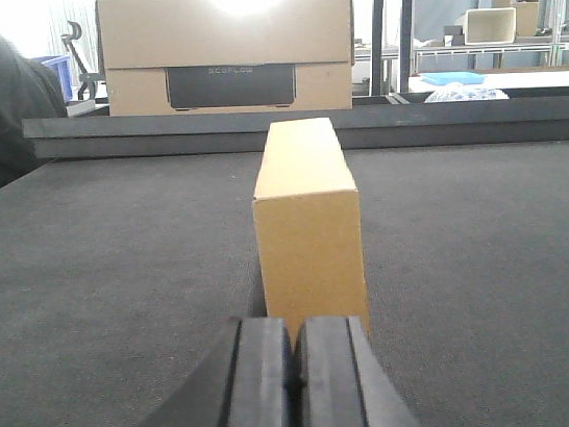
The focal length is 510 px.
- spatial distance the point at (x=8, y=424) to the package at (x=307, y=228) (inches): 9
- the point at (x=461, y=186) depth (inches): 29
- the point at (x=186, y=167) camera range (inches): 36
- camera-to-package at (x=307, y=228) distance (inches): 10
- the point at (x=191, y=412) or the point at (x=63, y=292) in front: point at (x=191, y=412)
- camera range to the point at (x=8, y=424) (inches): 13
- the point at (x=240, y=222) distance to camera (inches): 25
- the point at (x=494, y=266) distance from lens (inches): 20
